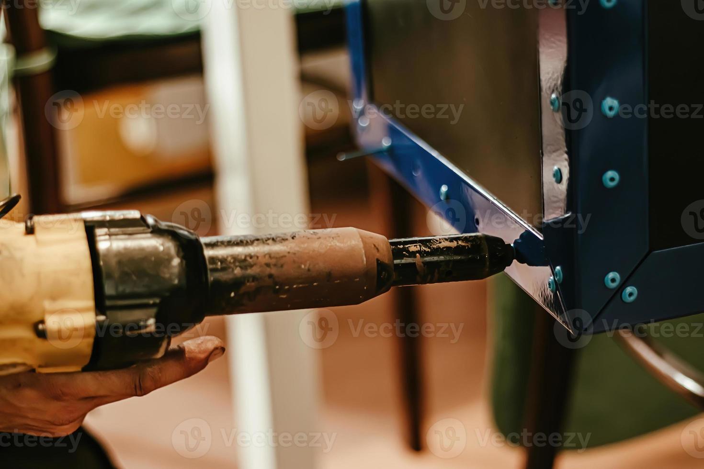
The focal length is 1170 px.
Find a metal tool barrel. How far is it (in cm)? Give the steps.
Pixel: (448, 258)
Edge pixels: (393, 262), (513, 254)
Size in the image = √((513 − 393)² + (262 − 254)²) = 120 px
Physical size ≈ 6.0 cm
Depth = focal length × physical size / size in the image = 1170 × 6.0 / 120 = 58.5 cm
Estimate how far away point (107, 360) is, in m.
0.522
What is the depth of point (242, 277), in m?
0.534
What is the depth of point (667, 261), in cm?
58.9
